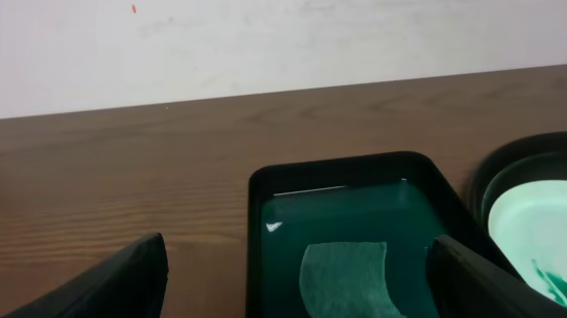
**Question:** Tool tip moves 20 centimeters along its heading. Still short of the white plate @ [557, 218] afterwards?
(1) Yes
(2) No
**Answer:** (2) No

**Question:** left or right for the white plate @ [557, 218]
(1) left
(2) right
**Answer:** (2) right

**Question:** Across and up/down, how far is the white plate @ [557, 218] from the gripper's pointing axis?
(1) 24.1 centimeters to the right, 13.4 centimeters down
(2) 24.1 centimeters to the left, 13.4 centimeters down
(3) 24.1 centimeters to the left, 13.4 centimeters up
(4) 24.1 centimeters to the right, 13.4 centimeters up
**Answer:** (1) 24.1 centimeters to the right, 13.4 centimeters down

